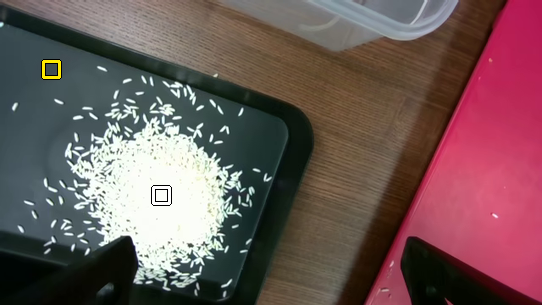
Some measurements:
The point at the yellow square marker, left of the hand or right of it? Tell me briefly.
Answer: Left for the point at the yellow square marker.
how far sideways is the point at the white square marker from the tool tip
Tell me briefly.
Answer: Approximately 84 millimetres to the left.
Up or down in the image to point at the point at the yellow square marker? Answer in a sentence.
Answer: I'd say up.
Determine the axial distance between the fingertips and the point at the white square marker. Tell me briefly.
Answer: 106 millimetres forward.
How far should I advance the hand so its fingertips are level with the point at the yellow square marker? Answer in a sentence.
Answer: It's 125 millimetres.
